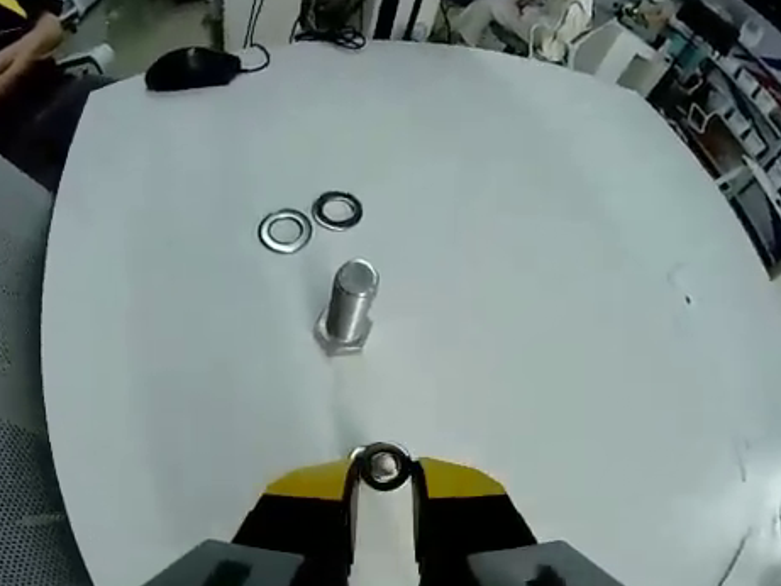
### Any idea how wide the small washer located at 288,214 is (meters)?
Maybe 0.035 m.

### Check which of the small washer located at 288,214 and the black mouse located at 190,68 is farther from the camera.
The black mouse is further away.

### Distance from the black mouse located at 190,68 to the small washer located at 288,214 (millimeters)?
Looks like 224 mm.

